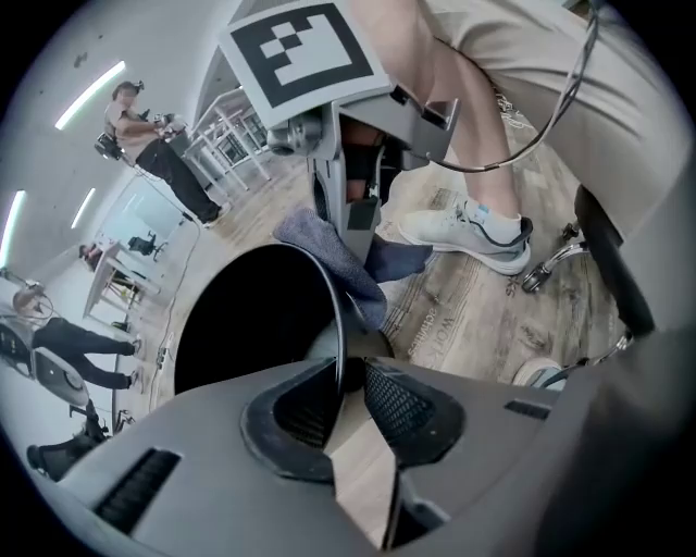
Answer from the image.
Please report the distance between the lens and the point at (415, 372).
About 8.1 cm.

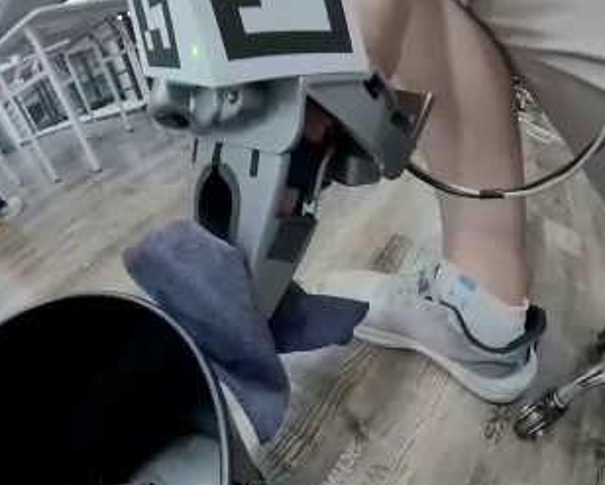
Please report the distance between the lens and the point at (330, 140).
About 15.3 cm.

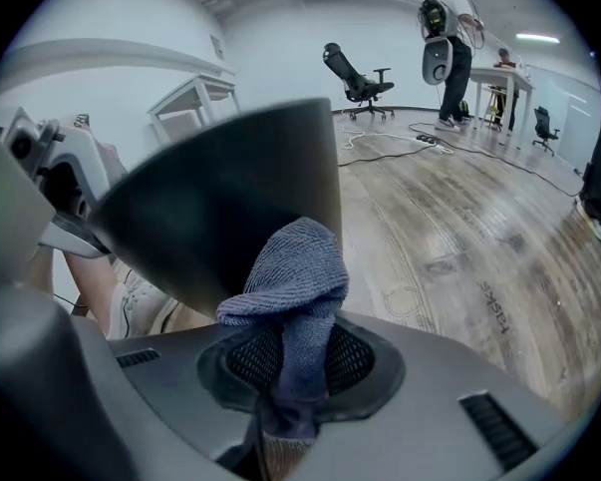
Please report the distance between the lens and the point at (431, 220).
About 29.2 cm.

